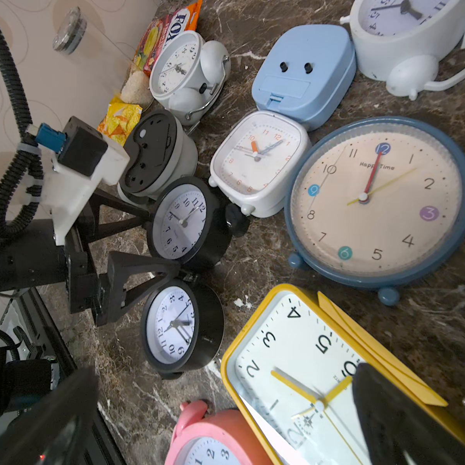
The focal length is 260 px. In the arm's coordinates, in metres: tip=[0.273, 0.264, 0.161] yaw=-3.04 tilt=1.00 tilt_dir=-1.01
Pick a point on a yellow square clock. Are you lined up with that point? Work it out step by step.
Yellow square clock: at (304, 374)
Spot straight below the gripper: (320, 363)
Offset right in the image ≈ -0.013 m
Offset up in the image ≈ -0.008 m
Image right, in the arm's axes = (cos(yaw), sin(yaw)) = (cos(-3.04), sin(-3.04)) = (-0.995, -0.101)
Image up, in the arm's axes = (-sin(yaw), cos(yaw)) = (0.101, -0.995)
Move = offset right · image right + offset up · image up = -0.013 · (-0.995, -0.101) + (-0.008) · (0.101, -0.995) = (0.012, 0.009) m
Target = tip + move = (0.273, 0.264) + (0.012, 0.009) = (0.285, 0.273) m
Length of the move = √(0.012² + 0.009²) = 0.015 m
Lined up (within 0.02 m)? 0.015 < 0.02, so yes
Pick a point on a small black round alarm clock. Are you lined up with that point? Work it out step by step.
Small black round alarm clock: at (181, 223)
Spot straight below the gripper: (320, 363)
Offset right in the image ≈ -0.140 m
Offset up in the image ≈ 0.134 m
Image right, in the arm's axes = (cos(yaw), sin(yaw)) = (cos(-3.04), sin(-3.04)) = (-0.995, -0.101)
Image up, in the arm's axes = (-sin(yaw), cos(yaw)) = (0.101, -0.995)
Move = offset right · image right + offset up · image up = -0.140 · (-0.995, -0.101) + 0.134 · (0.101, -0.995) = (0.153, -0.119) m
Target = tip + move = (0.273, 0.264) + (0.153, -0.119) = (0.426, 0.145) m
Length of the move = √(0.153² + (-0.119)²) = 0.194 m
Lined up (within 0.02 m)? 0.194 ≥ 0.02, so no
